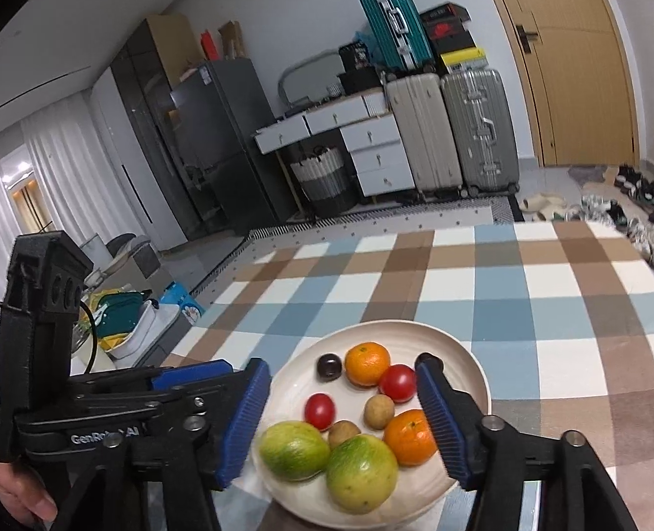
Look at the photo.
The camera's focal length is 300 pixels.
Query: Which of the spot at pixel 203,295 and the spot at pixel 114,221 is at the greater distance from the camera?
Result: spot at pixel 114,221
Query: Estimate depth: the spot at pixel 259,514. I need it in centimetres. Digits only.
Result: 17
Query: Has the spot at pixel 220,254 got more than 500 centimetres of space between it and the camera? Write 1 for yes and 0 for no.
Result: 0
